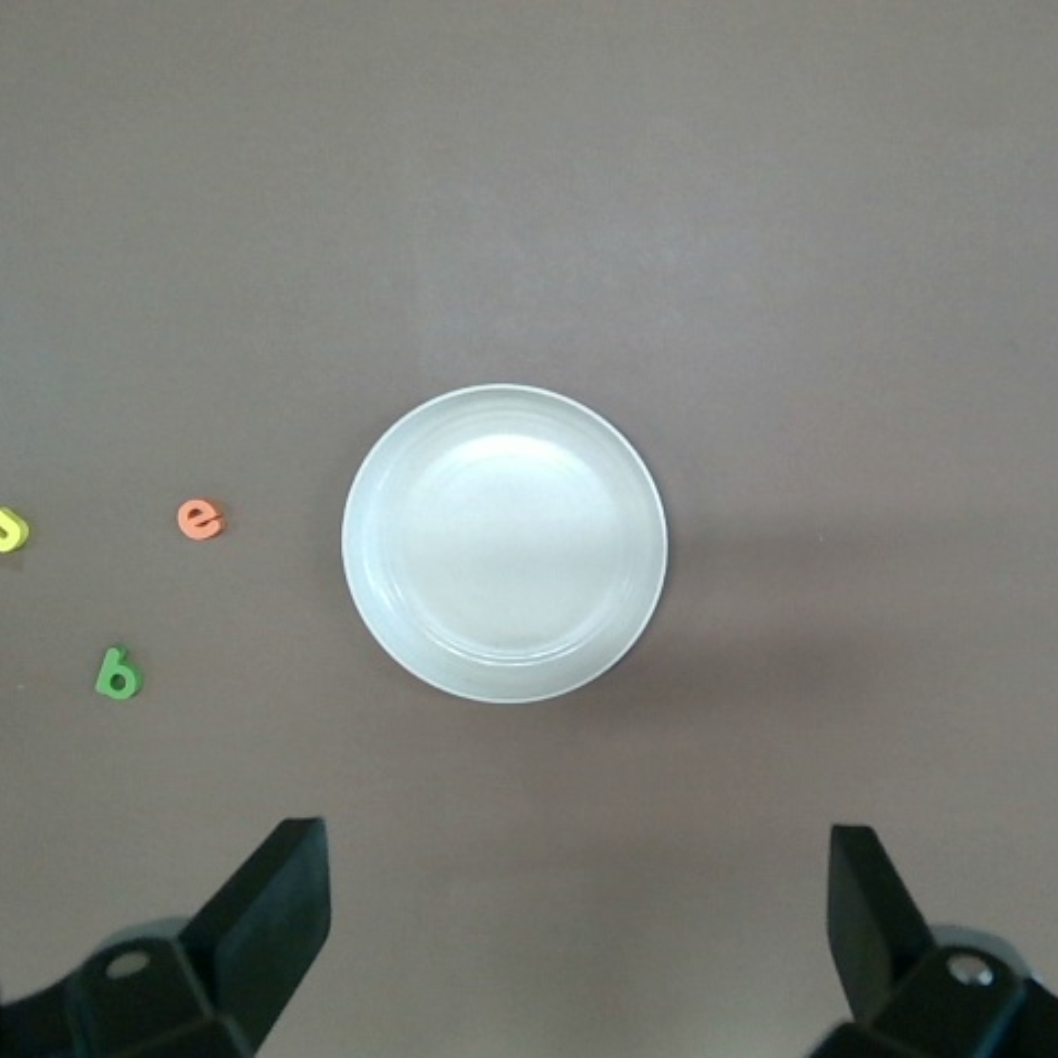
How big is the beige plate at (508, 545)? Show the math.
Physical span ≈ 20.0 cm
Edge pixels: (342, 544), (668, 544)
Span in the image = 668 - 342 = 326 px
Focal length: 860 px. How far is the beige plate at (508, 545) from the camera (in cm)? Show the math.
Depth = focal length · physical span / span in the image = 860 · 20.0 / 326 = 52.8 cm
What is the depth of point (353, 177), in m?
0.511
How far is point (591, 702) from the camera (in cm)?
56.4
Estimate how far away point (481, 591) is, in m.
0.548
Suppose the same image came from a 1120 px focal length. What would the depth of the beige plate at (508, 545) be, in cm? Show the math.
Depth = focal length · physical span / span in the image = 1120 · 20.0 / 326 = 68.7 cm
